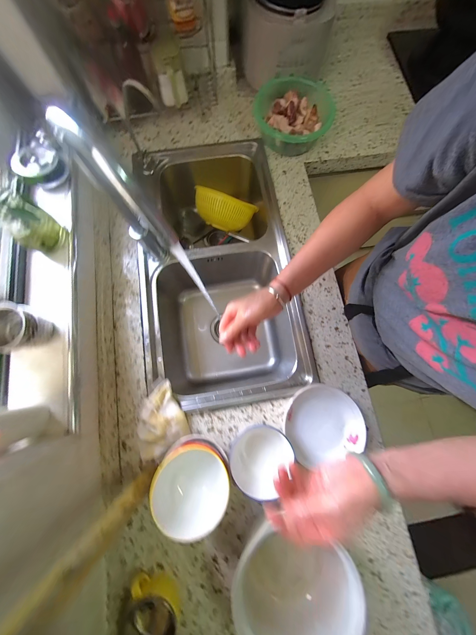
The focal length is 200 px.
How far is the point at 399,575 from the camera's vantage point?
408 millimetres

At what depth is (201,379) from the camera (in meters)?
0.648

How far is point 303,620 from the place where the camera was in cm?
36.7

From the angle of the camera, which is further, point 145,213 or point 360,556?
point 360,556

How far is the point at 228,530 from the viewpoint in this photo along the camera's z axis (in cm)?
42.0

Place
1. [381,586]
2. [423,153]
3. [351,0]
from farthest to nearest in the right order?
[351,0]
[381,586]
[423,153]

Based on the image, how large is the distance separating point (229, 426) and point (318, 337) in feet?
0.979

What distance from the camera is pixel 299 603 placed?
38.4 cm

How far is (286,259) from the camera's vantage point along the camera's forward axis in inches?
21.33

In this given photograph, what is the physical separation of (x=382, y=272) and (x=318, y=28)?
0.675 meters

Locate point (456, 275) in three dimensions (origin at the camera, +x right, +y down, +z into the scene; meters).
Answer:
(0.213, -0.040, 0.199)

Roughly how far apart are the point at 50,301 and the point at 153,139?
0.576m

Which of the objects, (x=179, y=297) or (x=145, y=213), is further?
(x=179, y=297)

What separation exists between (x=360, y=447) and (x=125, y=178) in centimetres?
61.2

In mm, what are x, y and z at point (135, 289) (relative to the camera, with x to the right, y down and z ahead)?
(-267, -71, 531)

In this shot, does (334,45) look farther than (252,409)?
Yes

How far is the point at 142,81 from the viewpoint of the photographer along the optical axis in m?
0.562

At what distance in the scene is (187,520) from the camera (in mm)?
337

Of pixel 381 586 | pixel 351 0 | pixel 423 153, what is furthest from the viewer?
pixel 351 0

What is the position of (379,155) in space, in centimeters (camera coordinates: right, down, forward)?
(44.2, -50.6, 64.0)

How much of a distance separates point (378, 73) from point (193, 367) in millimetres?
1188

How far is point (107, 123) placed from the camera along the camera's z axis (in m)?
0.593

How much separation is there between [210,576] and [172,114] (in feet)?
3.848
